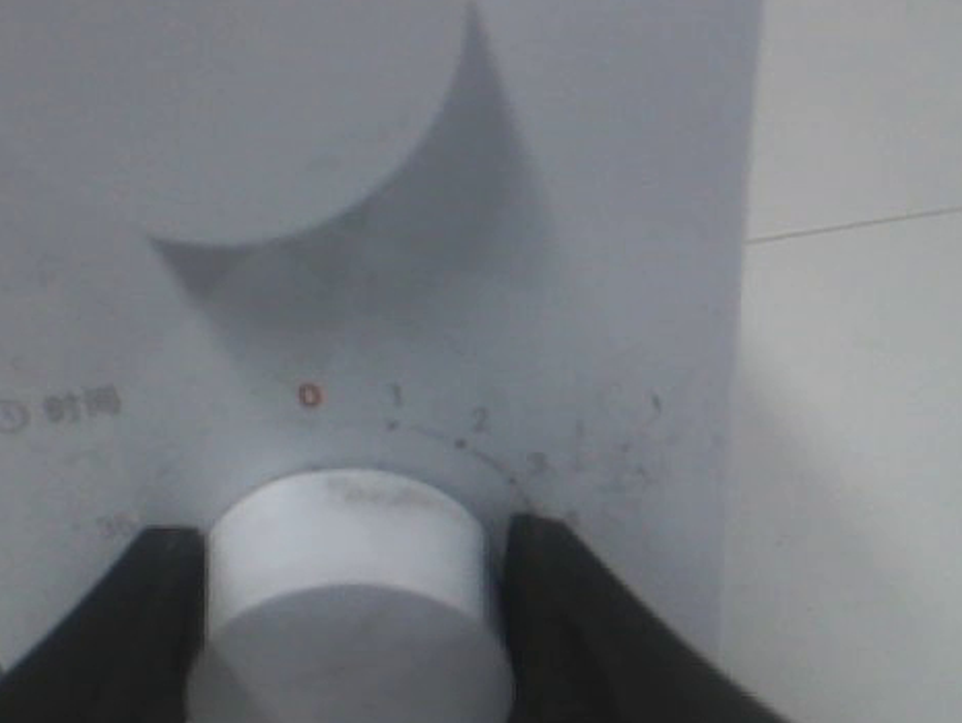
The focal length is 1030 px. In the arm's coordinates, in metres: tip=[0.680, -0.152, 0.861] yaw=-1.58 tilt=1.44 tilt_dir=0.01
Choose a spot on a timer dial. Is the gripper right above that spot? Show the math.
Timer dial: at (211, 42)
Going straight down, the gripper lands at: (346, 599)
Error right in the image ~ -0.002 m
Error up in the image ~ -0.015 m, ignoring height (the point only appears above the landing spot because of the viewpoint)
Image right, in the arm's axes = (cos(yaw), sin(yaw)) = (cos(-1.58), sin(-1.58)) = (-0.009, -1.000)
Image up, in the arm's axes = (-sin(yaw), cos(yaw)) = (1.000, -0.009)
Move = error right * image right + error up * image up = -0.002 * (-0.009, -1.000) + (-0.015) * (1.000, -0.009) = (-0.015, 0.002) m
Goal = tip + move = (0.680, -0.152) + (-0.015, 0.002) = (0.665, -0.150) m
Distance to move = sqrt((-0.015)**2 + 0.002**2) = 0.015 m
Lined up (within 0.02 m)? 0.015 < 0.02, so yes
